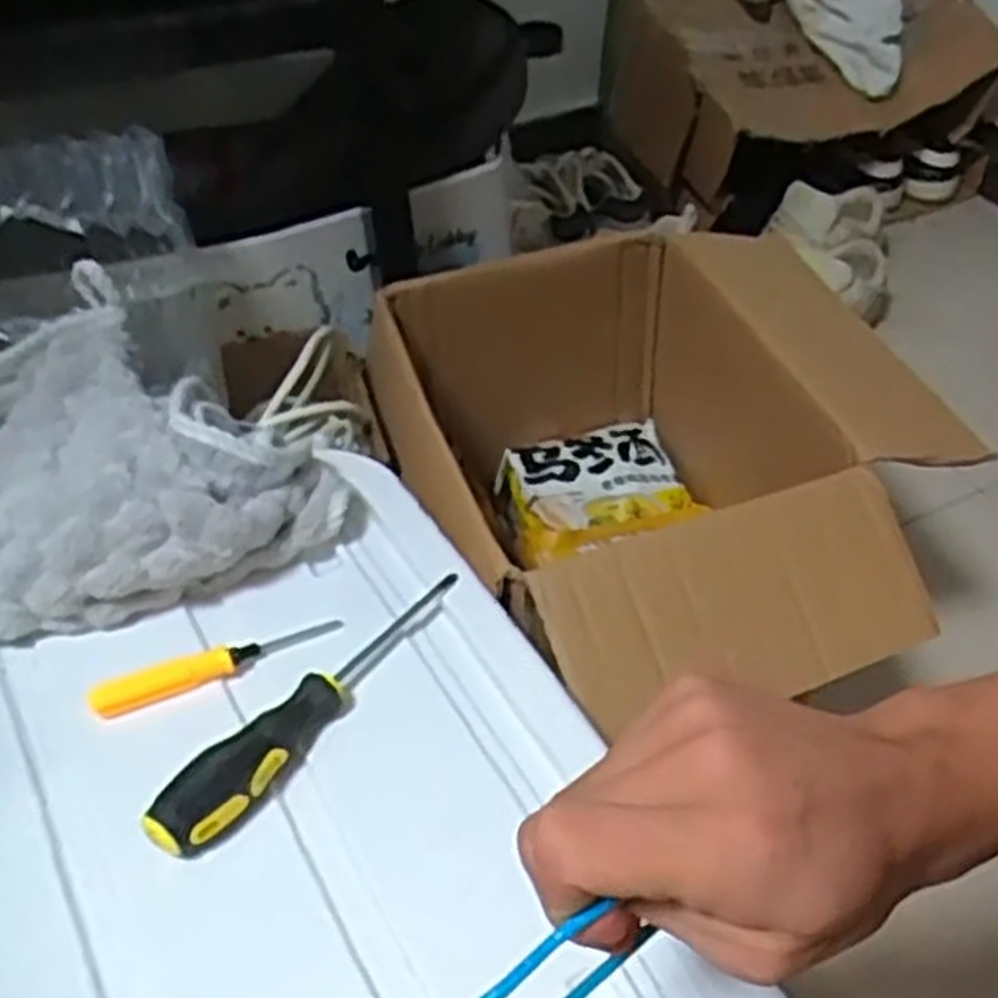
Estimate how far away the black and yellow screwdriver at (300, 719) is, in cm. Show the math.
Edges: (170, 854), (453, 573)
Real span parallel to the image plane ~ 20.1 cm
Span in pixels = sqrt((453 - 170)**2 + (854 - 573)**2) = 399 px
Focal length ~ 1040 px
Depth = focal length * real span / span in pixels = 1040 * 20.1 / 399 = 52.4 cm
